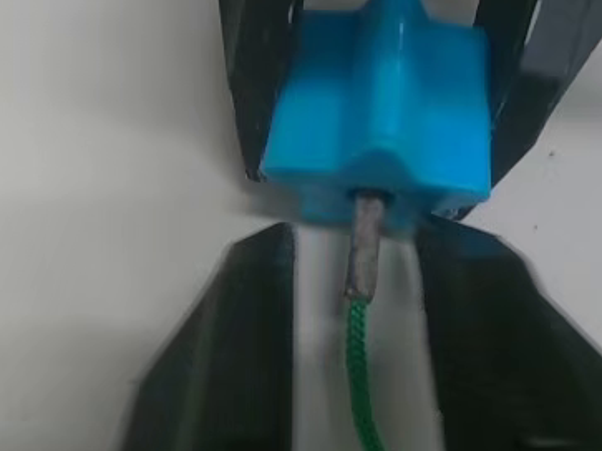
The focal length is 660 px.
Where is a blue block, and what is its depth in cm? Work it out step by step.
Location: (382, 106)
Edge pixels: (277, 102), (486, 102)
Apparent size = 486 - 277 = 209 px
Physical size ~ 3.0 cm
Depth = focal length * physical size / apparent size = 660 * 3.0 / 209 = 9.5 cm
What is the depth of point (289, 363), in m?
0.071
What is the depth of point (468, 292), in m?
0.075
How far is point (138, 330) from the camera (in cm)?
10.0
